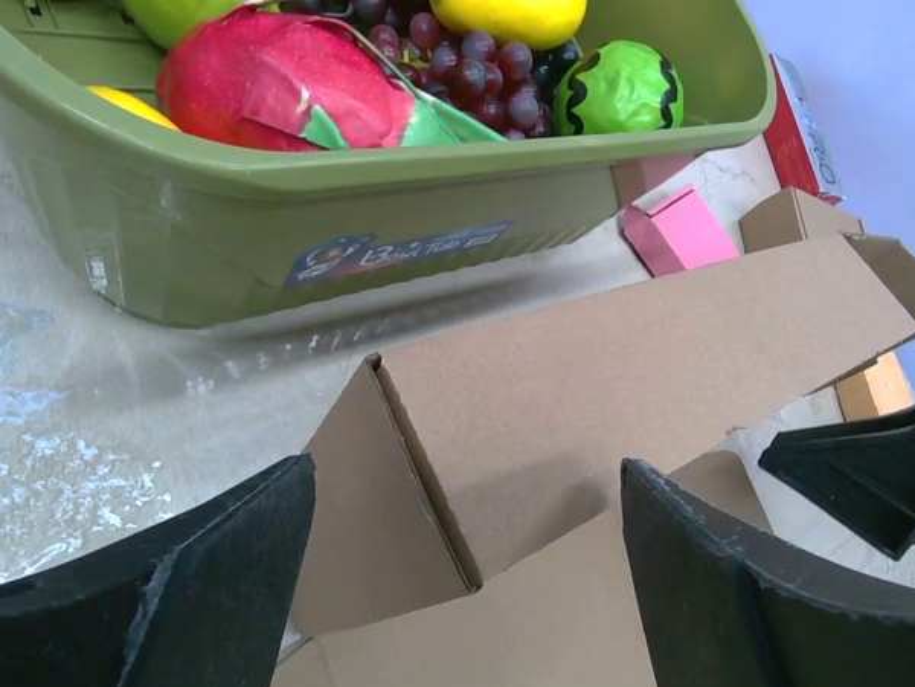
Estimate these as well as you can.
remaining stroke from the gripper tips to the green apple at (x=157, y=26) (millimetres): 233
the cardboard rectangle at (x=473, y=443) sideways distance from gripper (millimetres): right: 2
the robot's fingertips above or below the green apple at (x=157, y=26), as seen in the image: below
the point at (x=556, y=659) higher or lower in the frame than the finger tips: lower
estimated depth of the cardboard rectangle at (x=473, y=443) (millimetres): 144
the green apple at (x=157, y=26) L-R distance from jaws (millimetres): left: 154
